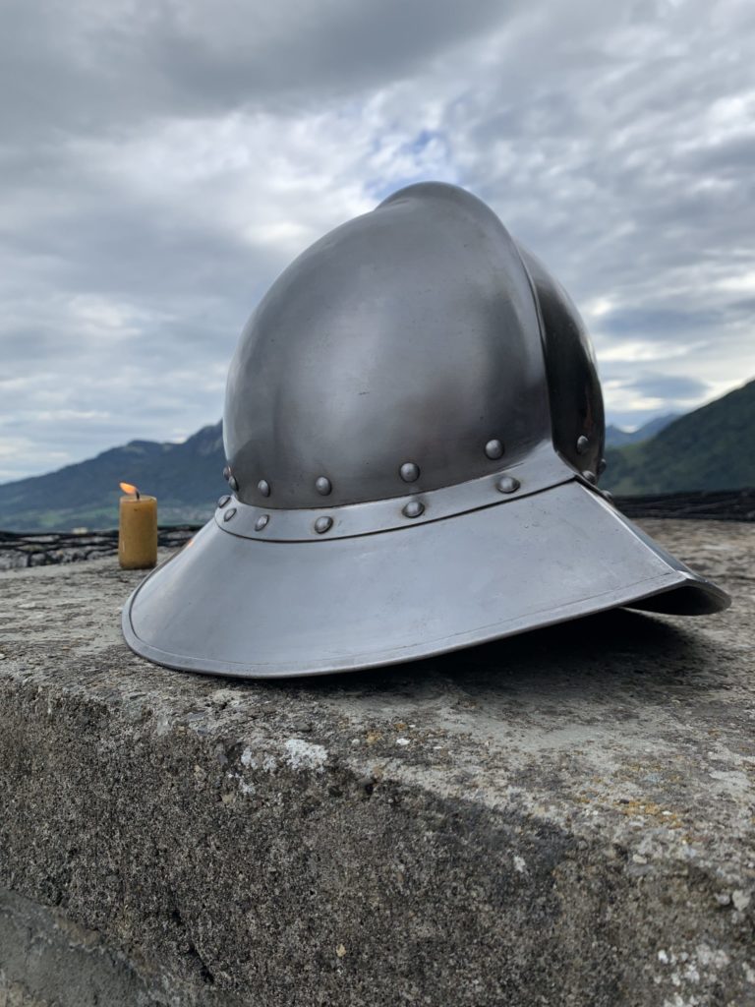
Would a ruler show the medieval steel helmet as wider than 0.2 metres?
Yes.
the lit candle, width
0.037 metres.
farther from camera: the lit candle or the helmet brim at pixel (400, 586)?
The lit candle.
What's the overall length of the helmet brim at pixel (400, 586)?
0.330 metres.
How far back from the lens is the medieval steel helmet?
0.585 metres.
